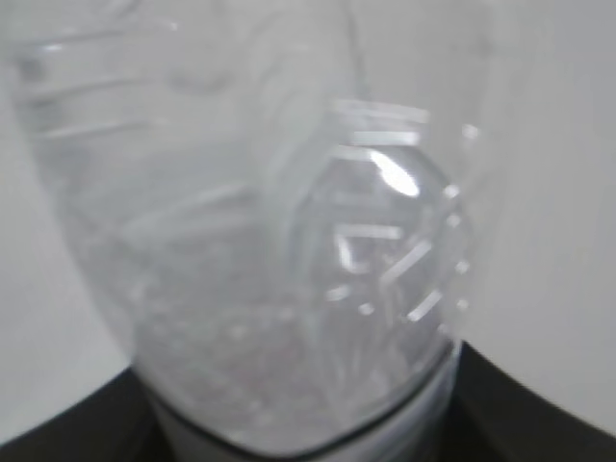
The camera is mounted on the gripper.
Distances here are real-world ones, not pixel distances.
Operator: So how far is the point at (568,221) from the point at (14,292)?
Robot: 32.1 centimetres
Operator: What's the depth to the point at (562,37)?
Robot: 33.6 centimetres
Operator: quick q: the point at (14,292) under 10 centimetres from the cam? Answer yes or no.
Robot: no
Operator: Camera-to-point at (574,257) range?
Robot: 27.1 centimetres
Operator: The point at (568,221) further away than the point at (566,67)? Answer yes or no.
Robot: no
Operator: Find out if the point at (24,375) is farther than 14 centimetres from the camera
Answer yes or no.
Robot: yes
